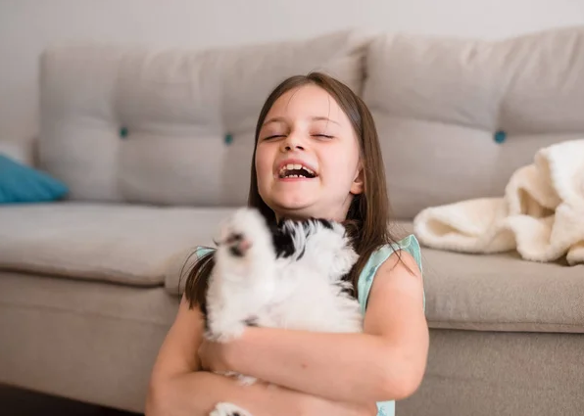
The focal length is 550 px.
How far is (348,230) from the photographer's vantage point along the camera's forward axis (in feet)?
2.77

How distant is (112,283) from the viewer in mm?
1204

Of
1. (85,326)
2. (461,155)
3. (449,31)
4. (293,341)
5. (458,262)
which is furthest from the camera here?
(449,31)

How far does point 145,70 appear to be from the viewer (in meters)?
2.02

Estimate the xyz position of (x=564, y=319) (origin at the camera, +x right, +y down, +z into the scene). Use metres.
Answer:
(0.42, 0.17, 0.85)

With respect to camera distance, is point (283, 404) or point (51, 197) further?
point (51, 197)

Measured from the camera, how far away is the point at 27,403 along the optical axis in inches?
59.7

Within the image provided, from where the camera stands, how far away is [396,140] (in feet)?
5.10

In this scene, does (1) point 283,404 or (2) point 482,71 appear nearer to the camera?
(1) point 283,404

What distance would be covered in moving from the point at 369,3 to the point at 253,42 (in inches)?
19.3

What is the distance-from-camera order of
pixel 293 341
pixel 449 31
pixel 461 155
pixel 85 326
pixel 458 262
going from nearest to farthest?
pixel 293 341, pixel 458 262, pixel 85 326, pixel 461 155, pixel 449 31

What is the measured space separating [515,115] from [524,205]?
1.18 ft

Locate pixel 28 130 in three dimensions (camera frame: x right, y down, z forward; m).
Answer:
(-1.29, -0.38, 2.69)

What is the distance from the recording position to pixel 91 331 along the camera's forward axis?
1.21 meters

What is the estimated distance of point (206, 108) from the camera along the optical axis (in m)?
1.91

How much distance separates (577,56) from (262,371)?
1.23m

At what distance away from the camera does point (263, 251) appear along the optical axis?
573mm

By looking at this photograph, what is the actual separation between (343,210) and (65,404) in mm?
1077

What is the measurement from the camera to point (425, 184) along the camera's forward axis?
1509mm

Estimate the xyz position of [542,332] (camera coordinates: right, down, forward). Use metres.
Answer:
(0.40, 0.20, 0.89)

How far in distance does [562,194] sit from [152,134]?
1413 millimetres

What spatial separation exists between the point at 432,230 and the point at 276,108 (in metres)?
0.53

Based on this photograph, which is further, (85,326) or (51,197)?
(51,197)
